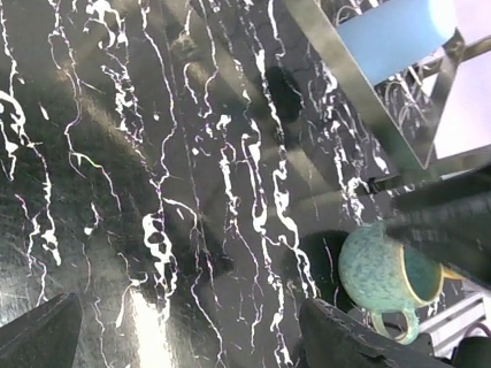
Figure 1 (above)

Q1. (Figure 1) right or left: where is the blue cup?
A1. right

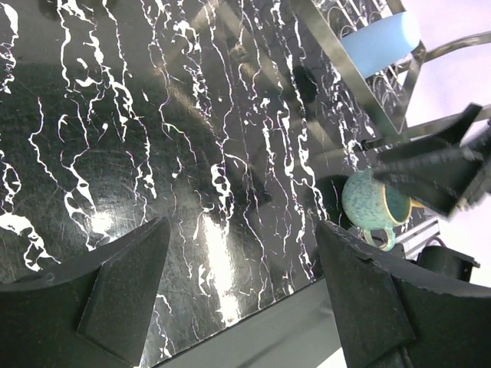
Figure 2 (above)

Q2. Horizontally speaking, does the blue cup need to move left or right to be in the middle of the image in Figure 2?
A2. left

